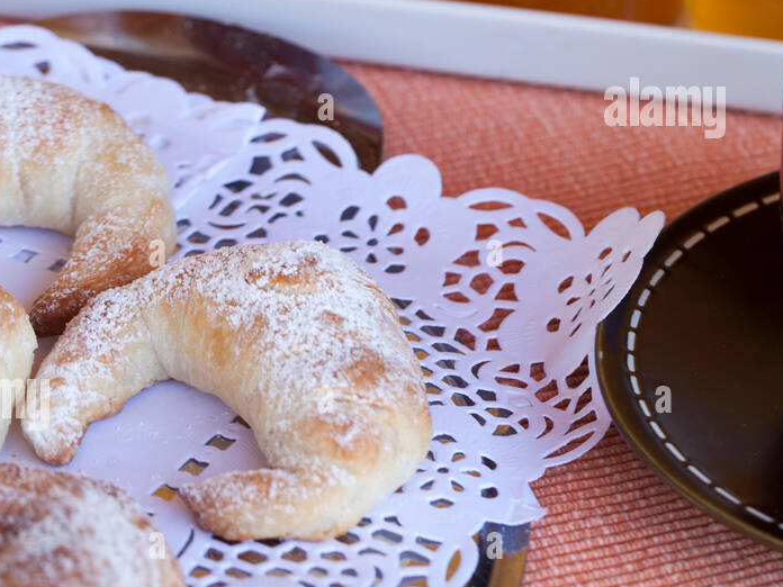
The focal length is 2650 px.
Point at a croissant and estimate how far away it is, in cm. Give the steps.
Location: (261, 371)
Edges: (65, 330), (429, 426)
Apparent span = √((429 - 65)² + (426 - 330)²) = 376 px
Real span ≈ 7.5 cm
Distance from the camera = focal length × real span / apparent span = 2650 × 7.5 / 376 = 52.9 cm
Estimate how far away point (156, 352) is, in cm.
53.9
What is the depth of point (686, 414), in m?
0.530
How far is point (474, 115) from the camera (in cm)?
66.4
